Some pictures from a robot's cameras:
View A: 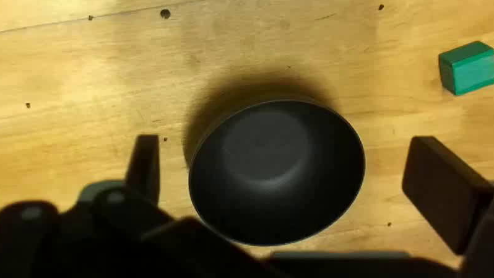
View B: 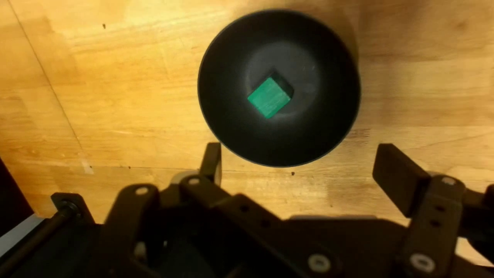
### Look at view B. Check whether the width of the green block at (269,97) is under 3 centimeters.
nope

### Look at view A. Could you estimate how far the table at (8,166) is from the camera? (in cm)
48.4

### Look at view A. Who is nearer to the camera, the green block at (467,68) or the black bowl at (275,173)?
green block

